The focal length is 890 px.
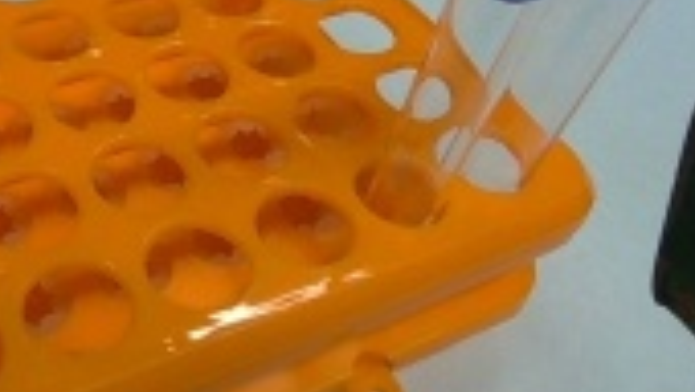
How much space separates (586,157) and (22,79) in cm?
16.8

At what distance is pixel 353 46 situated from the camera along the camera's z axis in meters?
0.246

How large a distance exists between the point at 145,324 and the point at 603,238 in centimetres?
14.7

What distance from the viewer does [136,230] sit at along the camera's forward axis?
15.6 centimetres

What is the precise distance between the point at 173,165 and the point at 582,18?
7.7 cm

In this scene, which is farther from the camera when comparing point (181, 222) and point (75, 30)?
point (75, 30)

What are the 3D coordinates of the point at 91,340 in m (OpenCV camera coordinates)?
(-0.042, 0.024, 0.145)

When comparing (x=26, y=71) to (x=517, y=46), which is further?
(x=26, y=71)

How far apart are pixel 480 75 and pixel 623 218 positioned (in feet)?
0.400

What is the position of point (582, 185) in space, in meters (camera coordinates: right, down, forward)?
(0.045, -0.003, 0.194)

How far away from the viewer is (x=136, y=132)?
17.2 cm

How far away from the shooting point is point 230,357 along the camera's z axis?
15.1 centimetres

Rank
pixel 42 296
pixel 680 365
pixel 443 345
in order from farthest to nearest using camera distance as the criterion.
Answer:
pixel 680 365
pixel 443 345
pixel 42 296

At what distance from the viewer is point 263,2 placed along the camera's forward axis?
8.31 inches

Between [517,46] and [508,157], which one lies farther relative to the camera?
[508,157]

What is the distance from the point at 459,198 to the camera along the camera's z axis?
182mm

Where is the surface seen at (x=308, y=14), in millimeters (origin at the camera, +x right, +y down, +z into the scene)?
(-9, -43, 211)

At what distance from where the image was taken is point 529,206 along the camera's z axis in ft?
0.612

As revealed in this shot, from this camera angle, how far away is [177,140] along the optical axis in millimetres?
174

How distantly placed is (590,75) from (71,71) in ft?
0.325

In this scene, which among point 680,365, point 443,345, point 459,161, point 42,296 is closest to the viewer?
point 42,296

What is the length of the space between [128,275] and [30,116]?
42mm

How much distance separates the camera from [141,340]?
0.143 meters
